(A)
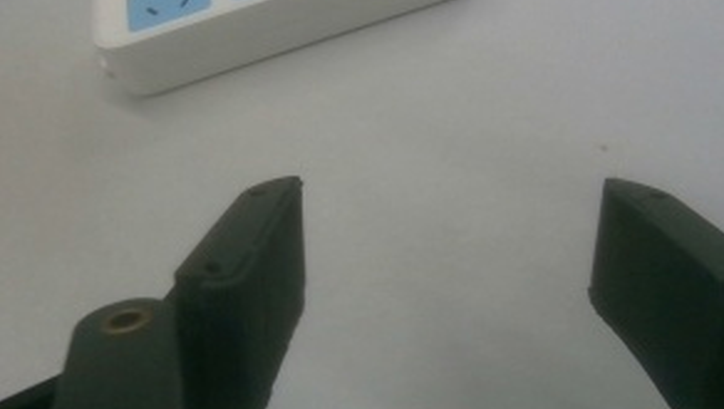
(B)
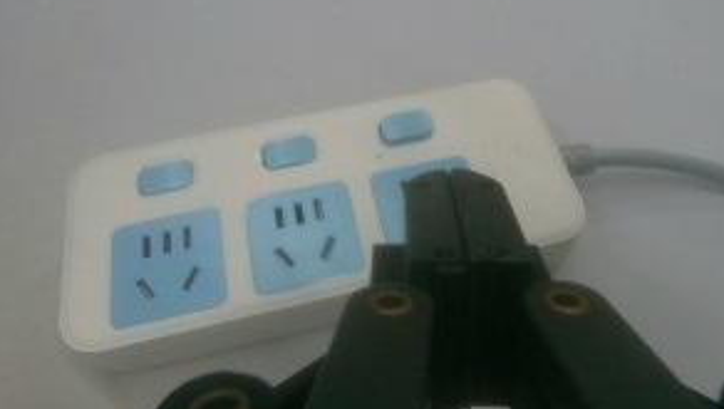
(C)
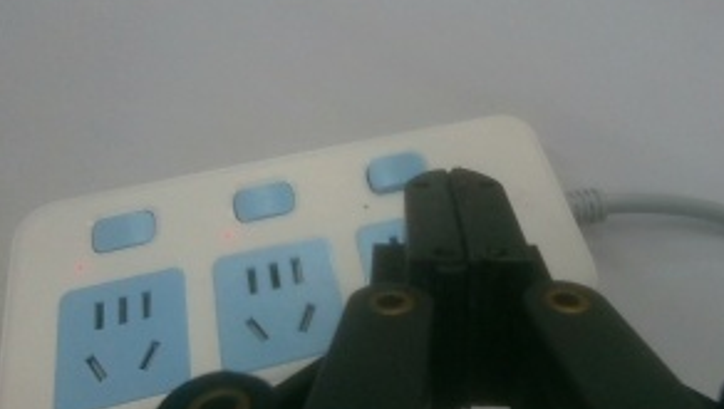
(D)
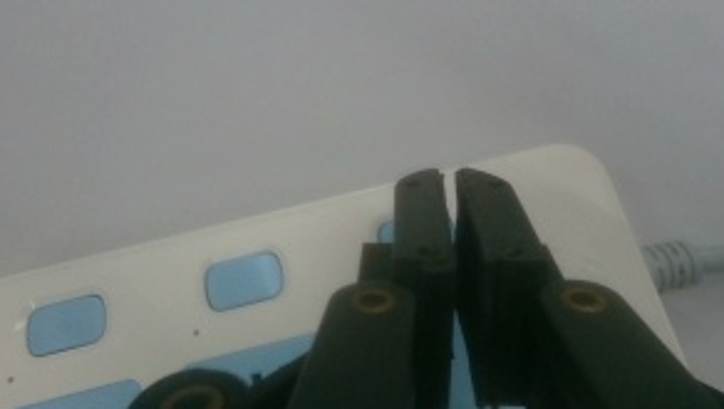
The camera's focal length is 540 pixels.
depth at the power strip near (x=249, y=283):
5.1 inches
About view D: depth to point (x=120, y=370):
5.0 inches
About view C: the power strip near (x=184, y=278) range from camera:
6.3 inches
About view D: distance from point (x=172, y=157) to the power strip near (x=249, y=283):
2.7 inches
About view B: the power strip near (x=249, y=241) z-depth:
6.8 inches
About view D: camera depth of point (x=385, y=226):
5.1 inches
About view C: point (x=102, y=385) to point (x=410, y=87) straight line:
6.0 inches
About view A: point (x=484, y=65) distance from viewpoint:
8.4 inches
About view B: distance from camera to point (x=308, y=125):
7.7 inches
